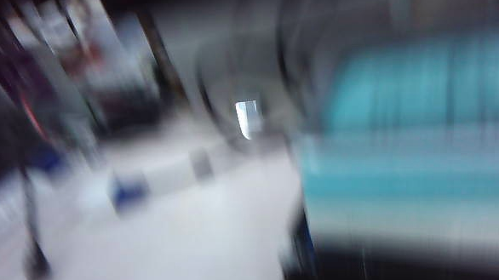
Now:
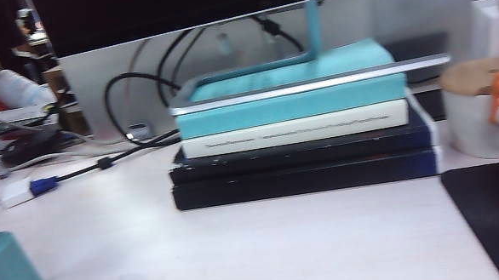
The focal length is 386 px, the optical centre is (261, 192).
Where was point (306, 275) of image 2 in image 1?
out of view
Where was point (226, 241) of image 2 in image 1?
out of view
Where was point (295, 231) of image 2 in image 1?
out of view
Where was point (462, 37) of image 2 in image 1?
out of view
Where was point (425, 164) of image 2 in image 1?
out of view
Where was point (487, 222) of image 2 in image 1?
out of view
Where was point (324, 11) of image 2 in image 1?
out of view
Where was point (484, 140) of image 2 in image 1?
out of view
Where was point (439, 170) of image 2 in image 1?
out of view
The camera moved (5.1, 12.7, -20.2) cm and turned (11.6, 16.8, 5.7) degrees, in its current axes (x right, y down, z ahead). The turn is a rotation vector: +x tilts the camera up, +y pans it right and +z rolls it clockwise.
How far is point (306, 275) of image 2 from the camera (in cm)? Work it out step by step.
Same point in image 1: out of view, so can't triangulate
Depth by eye ≈ 32.2 cm
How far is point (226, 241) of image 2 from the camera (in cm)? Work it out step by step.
Same point in image 1: out of view, so can't triangulate
Depth by eye ≈ 38.6 cm
